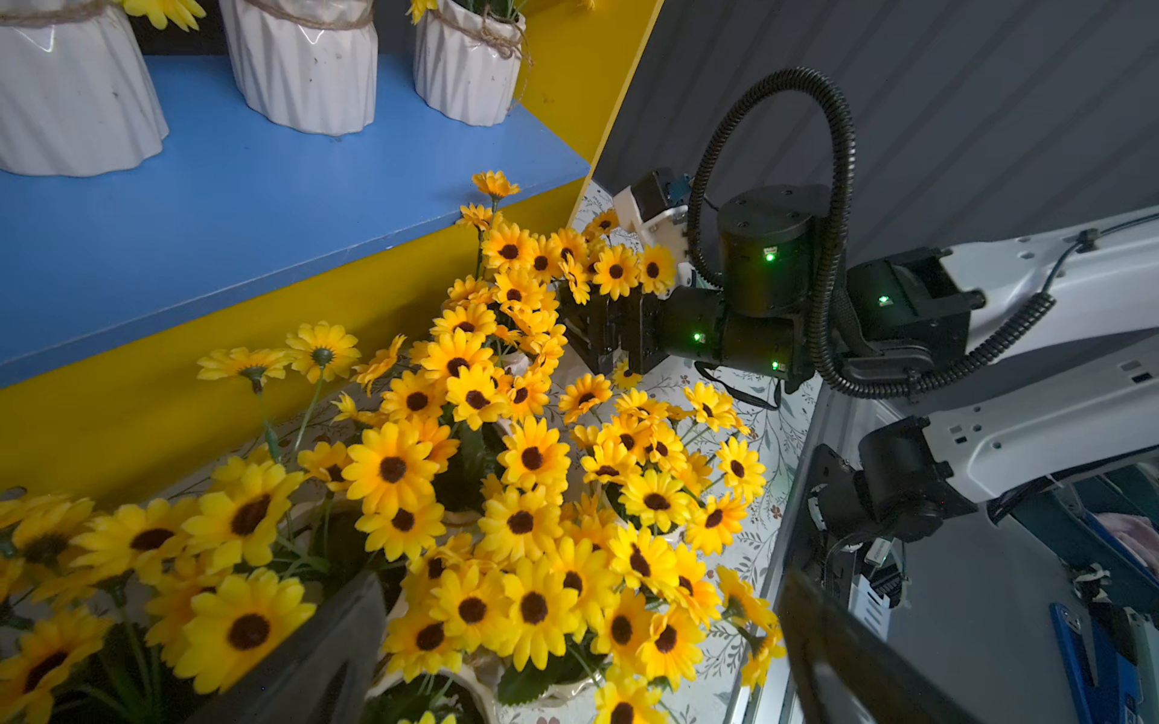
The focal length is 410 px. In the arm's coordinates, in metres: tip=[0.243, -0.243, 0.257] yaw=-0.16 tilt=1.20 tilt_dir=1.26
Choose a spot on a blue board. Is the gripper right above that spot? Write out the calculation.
Blue board: pixel (259, 204)
Spot straight below the gripper: (497, 647)
Error right in the picture: about -0.171 m
Error up in the picture: about 0.203 m
Picture right, in the arm's axes = (cos(yaw), sin(yaw)) = (cos(-0.16), sin(-0.16)) = (0.987, -0.159)
Picture up, in the arm's axes = (-sin(yaw), cos(yaw)) = (0.159, 0.987)
Move = error right * picture right + error up * picture up = -0.171 * (0.987, -0.159) + 0.203 * (0.159, 0.987) = (-0.137, 0.228) m
Goal = tip + move = (0.243, -0.243) + (-0.137, 0.228) = (0.106, -0.015) m
Distance to move = sqrt((-0.137)^2 + 0.228^2) = 0.266 m
Lined up (within 0.02 m)? 0.266 >= 0.02, so no
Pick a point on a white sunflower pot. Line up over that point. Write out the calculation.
White sunflower pot: pixel (303, 69)
Spot straight below the gripper: (497, 647)
Error right in the picture: about -0.174 m
Error up in the picture: about 0.286 m
Picture right, in the arm's axes = (cos(yaw), sin(yaw)) = (cos(-0.16), sin(-0.16)) = (0.987, -0.159)
Picture up, in the arm's axes = (-sin(yaw), cos(yaw)) = (0.159, 0.987)
Move = error right * picture right + error up * picture up = -0.174 * (0.987, -0.159) + 0.286 * (0.159, 0.987) = (-0.126, 0.310) m
Goal = tip + move = (0.243, -0.243) + (-0.126, 0.310) = (0.117, 0.067) m
Distance to move = sqrt((-0.126)^2 + 0.310^2) = 0.335 m
Already lined up (within 0.02 m)? 0.335 >= 0.02, so no
